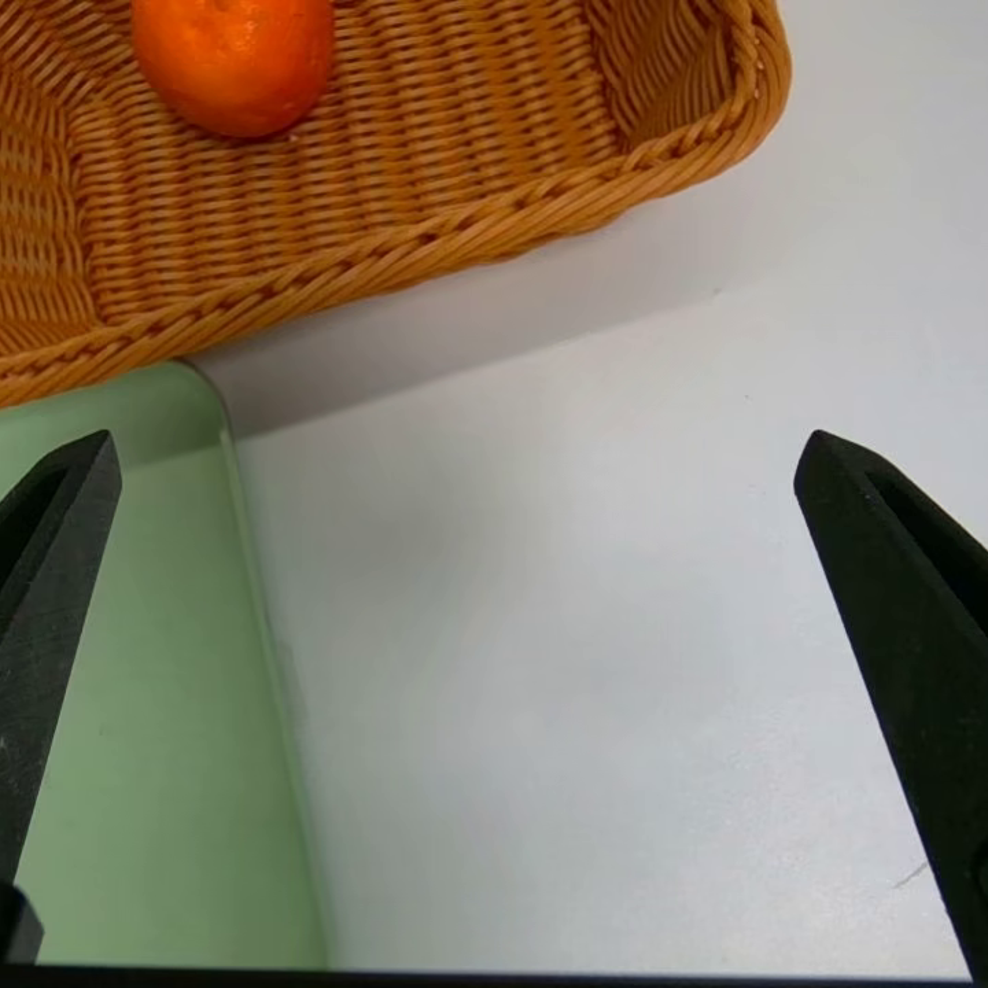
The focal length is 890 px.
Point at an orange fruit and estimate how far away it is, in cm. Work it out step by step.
Position in the image: (233, 52)
Edges: (142, 68), (330, 68)
Span in the image = 330 - 142 = 188 px
Physical span ~ 6.7 cm
Depth = focal length * physical span / span in the image = 890 * 6.7 / 188 = 31.7 cm
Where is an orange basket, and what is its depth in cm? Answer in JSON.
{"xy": [111, 238], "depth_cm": 37.3}
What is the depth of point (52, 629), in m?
0.095
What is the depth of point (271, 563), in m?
0.353
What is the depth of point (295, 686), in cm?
34.3
